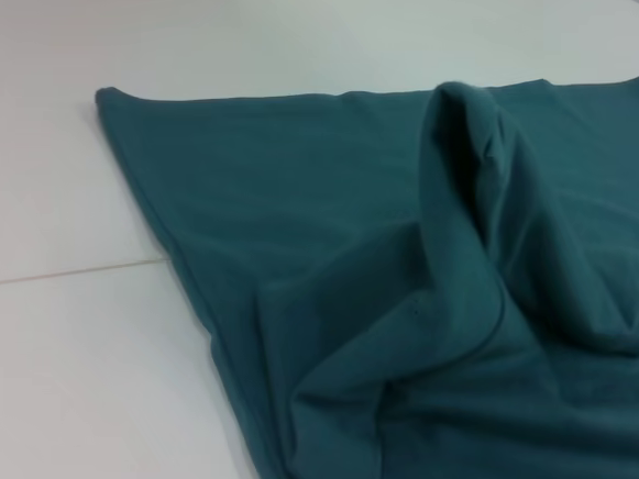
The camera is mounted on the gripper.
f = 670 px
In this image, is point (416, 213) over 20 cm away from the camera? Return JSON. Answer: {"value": true}
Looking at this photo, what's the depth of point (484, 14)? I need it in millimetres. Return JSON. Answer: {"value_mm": 759}
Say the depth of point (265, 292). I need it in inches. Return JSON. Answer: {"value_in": 12.2}
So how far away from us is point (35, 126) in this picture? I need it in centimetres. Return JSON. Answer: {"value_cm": 40.0}
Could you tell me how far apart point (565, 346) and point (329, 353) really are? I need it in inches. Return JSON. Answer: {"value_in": 4.5}
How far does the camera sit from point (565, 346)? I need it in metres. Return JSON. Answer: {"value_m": 0.308}
